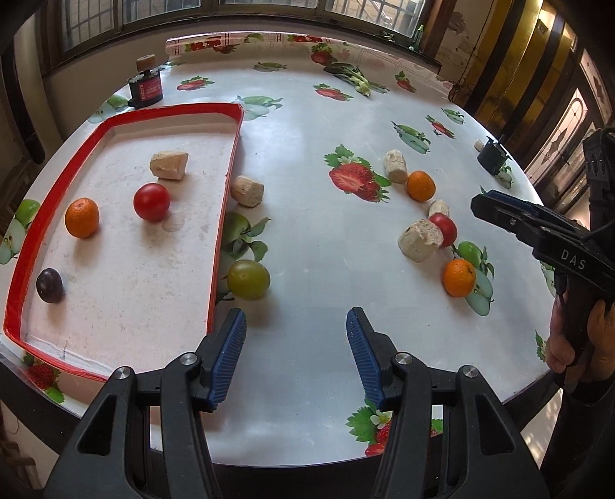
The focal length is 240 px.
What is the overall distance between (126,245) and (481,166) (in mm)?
587

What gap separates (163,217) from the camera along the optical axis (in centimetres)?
17.7

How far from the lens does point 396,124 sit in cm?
34.7

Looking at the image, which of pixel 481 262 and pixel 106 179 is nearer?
pixel 106 179

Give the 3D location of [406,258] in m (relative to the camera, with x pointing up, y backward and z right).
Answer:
(-0.006, -0.196, 0.100)

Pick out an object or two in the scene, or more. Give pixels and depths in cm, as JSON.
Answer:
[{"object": "red tray", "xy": [226, 184], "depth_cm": 18.4}, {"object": "table", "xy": [307, 237], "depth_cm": 19.1}]

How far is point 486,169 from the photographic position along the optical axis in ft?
1.161

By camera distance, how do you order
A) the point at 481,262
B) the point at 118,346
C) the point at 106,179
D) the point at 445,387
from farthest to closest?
the point at 481,262 → the point at 106,179 → the point at 118,346 → the point at 445,387

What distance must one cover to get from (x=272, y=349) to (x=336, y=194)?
0.502 ft

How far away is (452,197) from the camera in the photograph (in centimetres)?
26.5

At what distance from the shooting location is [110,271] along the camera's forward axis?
14.4 centimetres

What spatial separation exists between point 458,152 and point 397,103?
6.97 inches

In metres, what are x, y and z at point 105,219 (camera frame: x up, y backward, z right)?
(0.030, -0.166, -0.175)

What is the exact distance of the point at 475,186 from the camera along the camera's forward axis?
30.1 cm

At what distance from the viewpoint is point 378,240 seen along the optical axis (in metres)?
0.201

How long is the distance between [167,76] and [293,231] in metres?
0.504

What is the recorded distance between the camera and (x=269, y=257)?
17.6 cm

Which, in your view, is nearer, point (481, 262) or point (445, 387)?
point (445, 387)
